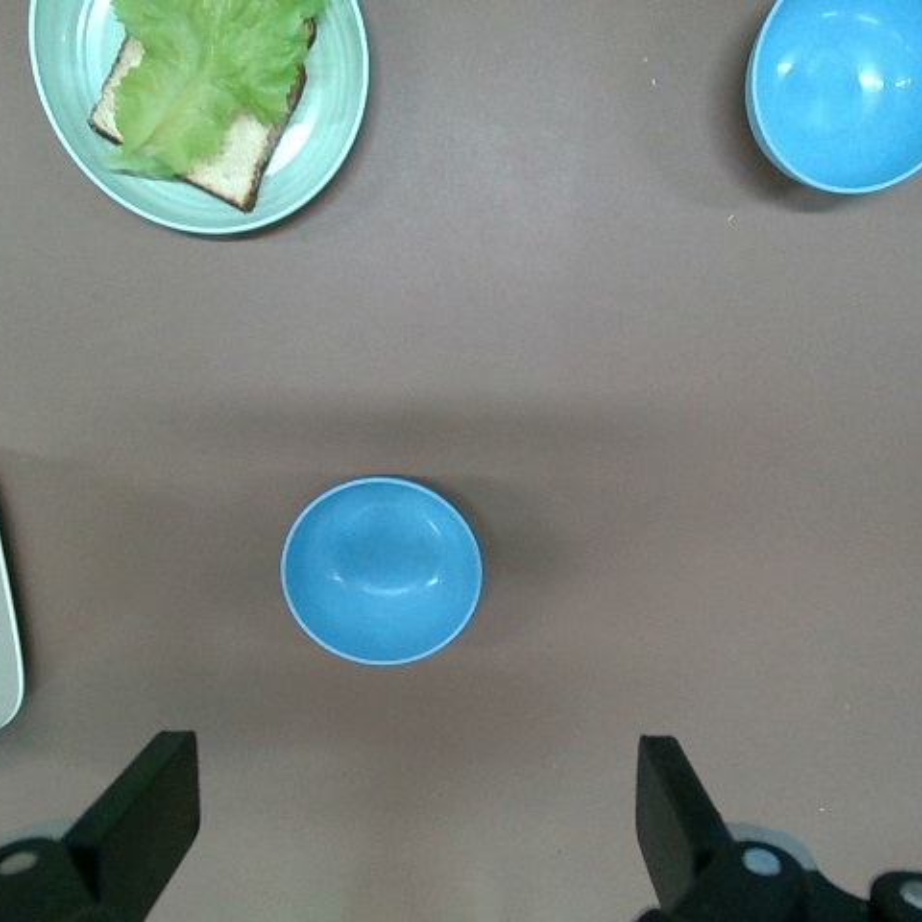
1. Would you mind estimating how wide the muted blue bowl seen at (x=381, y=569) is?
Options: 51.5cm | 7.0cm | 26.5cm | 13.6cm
13.6cm
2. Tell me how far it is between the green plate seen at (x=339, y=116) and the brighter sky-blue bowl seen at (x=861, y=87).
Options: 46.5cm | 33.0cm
33.0cm
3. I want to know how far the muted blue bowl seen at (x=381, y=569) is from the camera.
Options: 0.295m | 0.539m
0.539m
